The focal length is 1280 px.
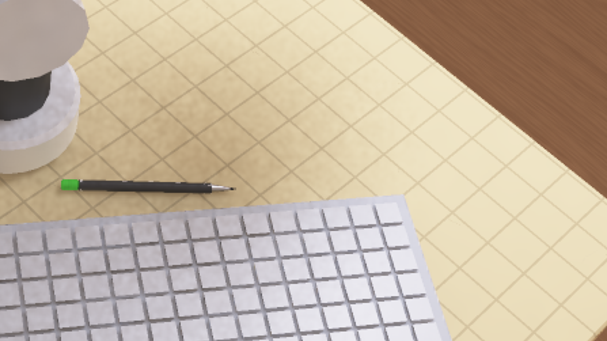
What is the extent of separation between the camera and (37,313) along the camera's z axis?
30.77 inches

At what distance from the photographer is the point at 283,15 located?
3.278ft

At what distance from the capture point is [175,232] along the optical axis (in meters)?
0.839

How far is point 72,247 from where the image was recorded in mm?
815

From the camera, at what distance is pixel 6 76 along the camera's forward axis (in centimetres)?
78.3

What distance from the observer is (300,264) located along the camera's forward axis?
0.845 m

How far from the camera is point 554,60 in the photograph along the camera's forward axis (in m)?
2.265

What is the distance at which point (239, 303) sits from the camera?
0.817 meters
